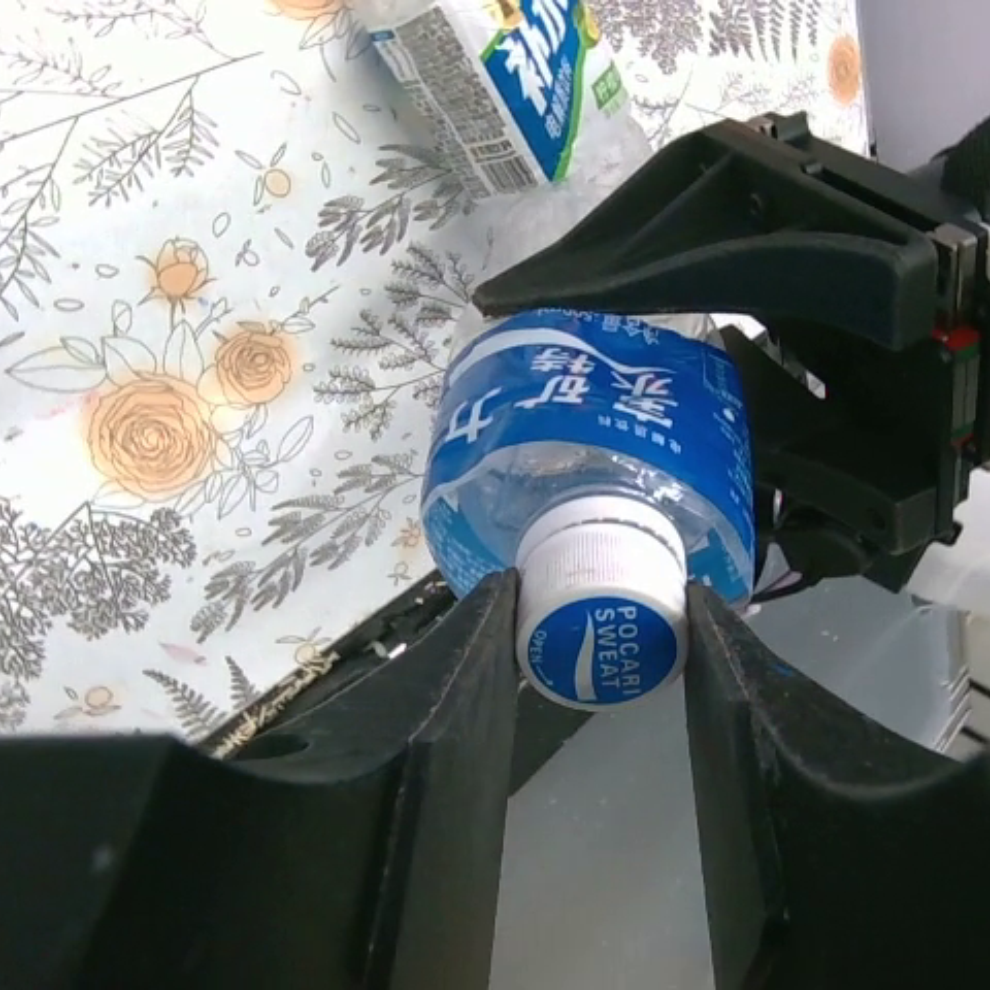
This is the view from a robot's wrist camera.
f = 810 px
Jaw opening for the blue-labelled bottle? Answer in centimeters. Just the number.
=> 7.0
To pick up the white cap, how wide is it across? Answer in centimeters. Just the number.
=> 2.7
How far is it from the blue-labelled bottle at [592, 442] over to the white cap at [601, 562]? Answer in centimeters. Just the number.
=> 3.6
